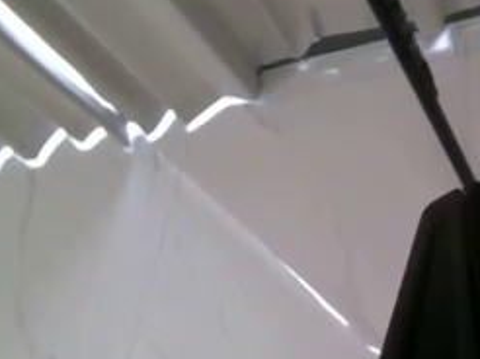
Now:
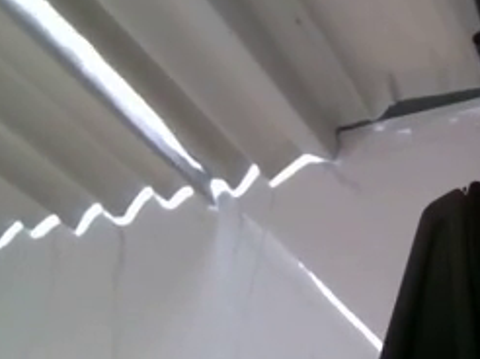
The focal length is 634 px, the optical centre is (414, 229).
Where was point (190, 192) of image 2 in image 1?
[104, 133]
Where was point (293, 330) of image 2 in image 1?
[203, 280]
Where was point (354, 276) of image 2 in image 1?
[277, 223]
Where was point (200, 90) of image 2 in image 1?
[100, 21]
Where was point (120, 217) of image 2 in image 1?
[32, 160]
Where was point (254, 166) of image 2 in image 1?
[169, 110]
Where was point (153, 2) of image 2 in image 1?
out of view
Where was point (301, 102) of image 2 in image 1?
[214, 36]
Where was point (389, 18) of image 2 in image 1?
out of view
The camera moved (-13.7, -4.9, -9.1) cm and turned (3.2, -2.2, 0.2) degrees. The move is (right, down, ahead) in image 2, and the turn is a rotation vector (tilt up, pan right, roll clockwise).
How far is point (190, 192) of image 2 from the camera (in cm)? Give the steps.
Match in image 1: (104, 133)
Lens distortion: small
Without the rotation = (104, 133) rotated by (-3.2, 2.2, -0.2) degrees = (135, 171)
Parallax in x = 135 - 190 = -55 px
Pixels from centre = 135 - 414 = -279 px
Depth = (focal length * move right - pixels from centre * move ahead) / parallax = (634 * (-13.7) - (-279) * (-9.1)) / (-55) = (-8685.8 - 2538.9) / (-55) = -11224.7 / (-55) = 204.1 cm
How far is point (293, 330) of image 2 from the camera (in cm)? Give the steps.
Match in image 1: (203, 280)
Lens distortion: small
Without the rotation = (203, 280) rotated by (-3.2, 2.2, -0.2) degrees = (229, 316)
Parallax in x = 229 - 293 = -64 px
Pixels from centre = 229 - 414 = -185 px
Depth = (focal length * move right - pixels from centre * move ahead) / parallax = (634 * (-13.7) - (-185) * (-9.1)) / (-64) = (-8685.8 - 1683.5) / (-64) = -10369.3 / (-64) = 162.0 cm
